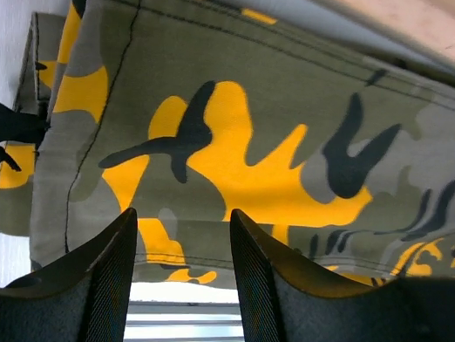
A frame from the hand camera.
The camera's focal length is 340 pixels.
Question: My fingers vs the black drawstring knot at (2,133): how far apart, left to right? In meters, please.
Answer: 0.095 m to the left

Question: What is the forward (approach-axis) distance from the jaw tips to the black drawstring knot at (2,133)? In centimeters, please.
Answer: Approx. 5.0 cm

